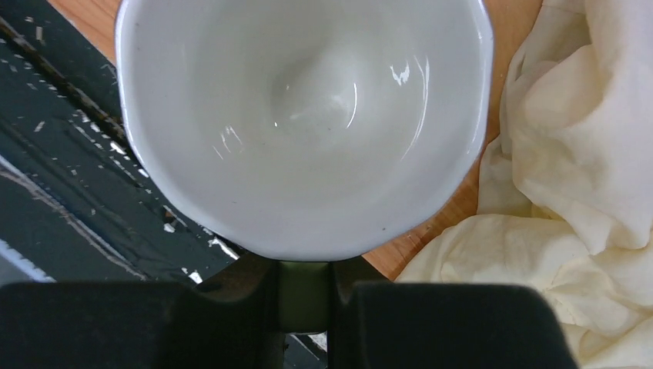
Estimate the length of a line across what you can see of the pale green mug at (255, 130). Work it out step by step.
Physical span ≈ 8.2 cm
Edge pixels: (126, 130), (483, 130)
Span in the image = 483 - 126 = 357 px
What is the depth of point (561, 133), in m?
0.10
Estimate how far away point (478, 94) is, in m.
0.08
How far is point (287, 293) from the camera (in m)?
0.09
